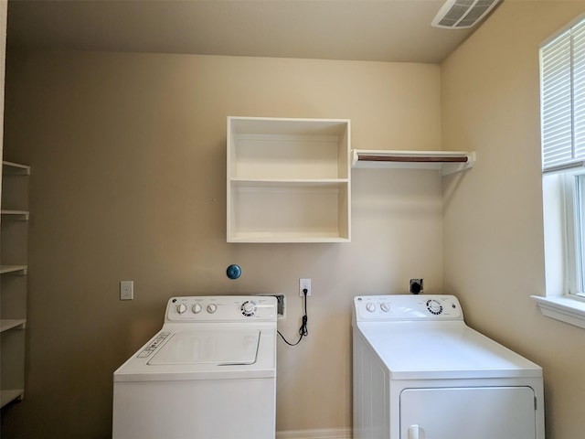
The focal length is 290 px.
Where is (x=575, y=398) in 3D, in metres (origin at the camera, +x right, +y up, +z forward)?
(1.05, -0.66, 1.07)

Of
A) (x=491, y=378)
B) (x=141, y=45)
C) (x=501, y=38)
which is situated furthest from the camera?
(x=141, y=45)

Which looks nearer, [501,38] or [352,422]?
[501,38]

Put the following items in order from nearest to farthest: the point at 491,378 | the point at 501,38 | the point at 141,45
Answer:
1. the point at 491,378
2. the point at 501,38
3. the point at 141,45

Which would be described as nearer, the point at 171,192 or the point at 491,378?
the point at 491,378

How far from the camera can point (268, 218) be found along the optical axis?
186 centimetres

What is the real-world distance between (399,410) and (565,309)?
723 mm

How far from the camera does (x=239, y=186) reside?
1.80 meters

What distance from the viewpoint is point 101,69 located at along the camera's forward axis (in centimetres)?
182

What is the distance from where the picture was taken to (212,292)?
182 centimetres

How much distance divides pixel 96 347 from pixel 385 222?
1999 mm

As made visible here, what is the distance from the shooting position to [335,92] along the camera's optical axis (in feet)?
6.28

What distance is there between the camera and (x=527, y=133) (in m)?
1.26

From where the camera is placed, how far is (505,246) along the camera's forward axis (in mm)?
1394

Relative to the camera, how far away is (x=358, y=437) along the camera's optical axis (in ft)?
5.40

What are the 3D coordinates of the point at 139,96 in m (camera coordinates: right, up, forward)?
(-0.97, 0.78, 1.83)

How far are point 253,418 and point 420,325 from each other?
1090 mm

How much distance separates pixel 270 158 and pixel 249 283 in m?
0.81

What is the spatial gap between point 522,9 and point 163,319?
2478 mm

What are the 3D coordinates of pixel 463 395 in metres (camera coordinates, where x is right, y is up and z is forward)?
(0.67, -0.69, 1.13)

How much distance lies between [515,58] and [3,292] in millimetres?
3039

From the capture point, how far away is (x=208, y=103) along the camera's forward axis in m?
1.86

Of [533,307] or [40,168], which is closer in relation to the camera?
[533,307]
